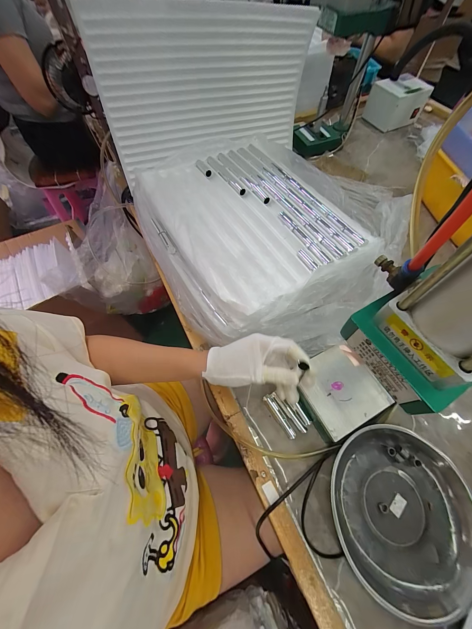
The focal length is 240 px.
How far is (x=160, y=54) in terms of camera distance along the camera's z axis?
18.65 inches

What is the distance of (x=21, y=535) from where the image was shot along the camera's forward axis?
16.7 cm

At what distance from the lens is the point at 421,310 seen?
0.570 feet

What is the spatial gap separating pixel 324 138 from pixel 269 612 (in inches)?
45.84

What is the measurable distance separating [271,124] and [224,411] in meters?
0.76

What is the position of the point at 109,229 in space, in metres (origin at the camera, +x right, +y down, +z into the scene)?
(-0.425, -0.285, 0.816)

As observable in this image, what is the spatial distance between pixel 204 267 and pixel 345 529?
17.08 inches

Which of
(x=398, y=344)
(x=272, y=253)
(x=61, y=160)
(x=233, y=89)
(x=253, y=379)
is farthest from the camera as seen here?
(x=61, y=160)

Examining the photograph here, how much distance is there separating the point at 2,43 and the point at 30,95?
0.383ft

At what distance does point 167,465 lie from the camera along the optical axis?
1.254 ft

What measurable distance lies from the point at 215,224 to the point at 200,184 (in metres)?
0.15

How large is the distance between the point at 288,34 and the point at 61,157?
3.371 ft

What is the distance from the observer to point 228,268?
14.80 inches

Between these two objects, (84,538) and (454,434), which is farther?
(454,434)

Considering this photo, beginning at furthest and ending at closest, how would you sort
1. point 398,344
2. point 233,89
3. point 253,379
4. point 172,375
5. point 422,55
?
1. point 422,55
2. point 233,89
3. point 172,375
4. point 253,379
5. point 398,344

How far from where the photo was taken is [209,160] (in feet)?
1.86

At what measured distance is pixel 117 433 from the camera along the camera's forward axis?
10.50 inches

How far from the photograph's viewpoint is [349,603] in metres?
0.31

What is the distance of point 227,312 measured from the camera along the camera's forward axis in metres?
0.39

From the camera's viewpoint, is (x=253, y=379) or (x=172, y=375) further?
(x=172, y=375)

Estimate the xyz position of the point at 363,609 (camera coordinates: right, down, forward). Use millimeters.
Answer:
(164, 377, 308)

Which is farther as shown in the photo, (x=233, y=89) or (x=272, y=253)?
(x=233, y=89)

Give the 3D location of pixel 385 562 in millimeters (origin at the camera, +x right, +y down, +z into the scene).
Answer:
(200, 332, 320)
